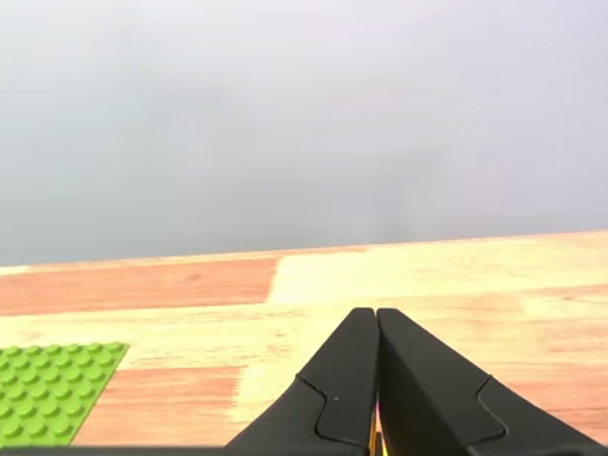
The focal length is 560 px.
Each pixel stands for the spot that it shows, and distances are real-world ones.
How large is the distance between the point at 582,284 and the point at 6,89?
3.269 ft

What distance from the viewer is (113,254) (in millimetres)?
1133

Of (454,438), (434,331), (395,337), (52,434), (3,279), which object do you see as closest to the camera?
(454,438)

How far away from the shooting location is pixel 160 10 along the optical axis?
0.929 metres

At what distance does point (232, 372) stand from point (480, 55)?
0.739 meters

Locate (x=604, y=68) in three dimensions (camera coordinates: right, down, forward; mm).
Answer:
(499, -266, 893)

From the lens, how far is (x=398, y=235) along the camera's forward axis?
1071 millimetres

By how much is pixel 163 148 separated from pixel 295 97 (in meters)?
0.263

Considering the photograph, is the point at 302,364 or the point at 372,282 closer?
the point at 302,364

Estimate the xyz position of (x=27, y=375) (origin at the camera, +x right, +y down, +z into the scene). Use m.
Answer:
(-0.195, 0.104, 0.397)

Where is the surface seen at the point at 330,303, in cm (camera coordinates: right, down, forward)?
(2.2, 6.0, 44.1)

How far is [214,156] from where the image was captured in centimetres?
103.2

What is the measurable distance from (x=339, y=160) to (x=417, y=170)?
14.5 centimetres

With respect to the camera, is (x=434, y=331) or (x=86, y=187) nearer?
(x=434, y=331)

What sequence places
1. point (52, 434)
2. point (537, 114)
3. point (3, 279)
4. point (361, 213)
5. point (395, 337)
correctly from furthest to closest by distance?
point (361, 213), point (537, 114), point (3, 279), point (52, 434), point (395, 337)

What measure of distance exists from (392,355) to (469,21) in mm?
913

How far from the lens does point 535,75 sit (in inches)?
35.85

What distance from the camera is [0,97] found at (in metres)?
1.018

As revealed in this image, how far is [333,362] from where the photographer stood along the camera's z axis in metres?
0.079

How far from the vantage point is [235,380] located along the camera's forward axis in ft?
1.215

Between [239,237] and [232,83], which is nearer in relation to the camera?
[232,83]

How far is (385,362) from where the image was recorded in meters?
0.088

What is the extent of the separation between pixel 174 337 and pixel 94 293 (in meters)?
0.119
